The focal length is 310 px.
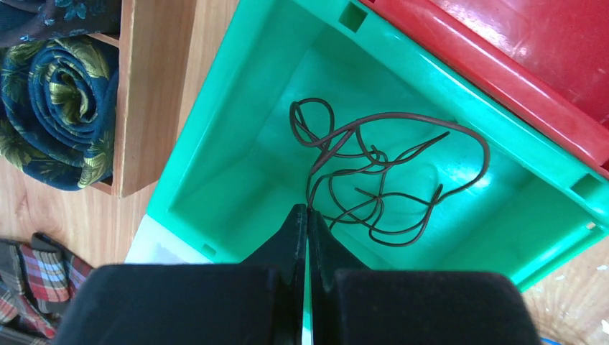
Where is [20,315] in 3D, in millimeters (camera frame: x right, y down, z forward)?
(-313, 151, 332)

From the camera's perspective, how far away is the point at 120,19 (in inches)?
5.81

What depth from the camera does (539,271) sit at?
0.468 ft

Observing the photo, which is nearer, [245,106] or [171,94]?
[245,106]

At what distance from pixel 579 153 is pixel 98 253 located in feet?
1.126

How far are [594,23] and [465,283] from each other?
0.174 m

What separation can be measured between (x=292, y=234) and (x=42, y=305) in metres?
0.345

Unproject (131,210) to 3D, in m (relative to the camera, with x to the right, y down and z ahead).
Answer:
(-0.146, 0.028, 0.252)

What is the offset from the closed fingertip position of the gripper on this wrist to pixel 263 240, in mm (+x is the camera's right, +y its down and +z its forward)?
(-23, 14, 7)

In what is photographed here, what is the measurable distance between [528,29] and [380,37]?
0.101 metres

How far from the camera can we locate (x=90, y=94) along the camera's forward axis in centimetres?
17.8

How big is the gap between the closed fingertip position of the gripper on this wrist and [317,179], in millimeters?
50

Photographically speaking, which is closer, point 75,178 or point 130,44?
point 130,44

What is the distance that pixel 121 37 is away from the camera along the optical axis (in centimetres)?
14.8

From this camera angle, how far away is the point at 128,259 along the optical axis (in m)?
0.157

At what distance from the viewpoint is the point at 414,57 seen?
9.3cm

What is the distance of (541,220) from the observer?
14.8 cm

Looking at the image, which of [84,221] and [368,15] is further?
[84,221]

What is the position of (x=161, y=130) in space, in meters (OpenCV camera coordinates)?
(-0.094, -0.029, 0.197)

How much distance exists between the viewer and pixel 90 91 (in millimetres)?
178

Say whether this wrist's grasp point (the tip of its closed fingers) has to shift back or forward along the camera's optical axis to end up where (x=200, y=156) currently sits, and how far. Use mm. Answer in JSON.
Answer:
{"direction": "back", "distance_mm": 22}

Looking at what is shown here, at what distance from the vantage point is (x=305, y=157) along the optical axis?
19.3cm

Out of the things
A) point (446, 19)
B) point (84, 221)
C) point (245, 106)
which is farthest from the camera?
point (84, 221)

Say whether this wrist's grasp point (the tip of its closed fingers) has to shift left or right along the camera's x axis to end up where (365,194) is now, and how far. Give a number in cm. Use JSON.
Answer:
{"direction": "right", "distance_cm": 3.5}

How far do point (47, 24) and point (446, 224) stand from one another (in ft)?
0.715

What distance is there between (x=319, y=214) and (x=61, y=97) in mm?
172

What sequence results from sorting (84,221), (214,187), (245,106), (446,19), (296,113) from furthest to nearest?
1. (84,221)
2. (296,113)
3. (214,187)
4. (245,106)
5. (446,19)
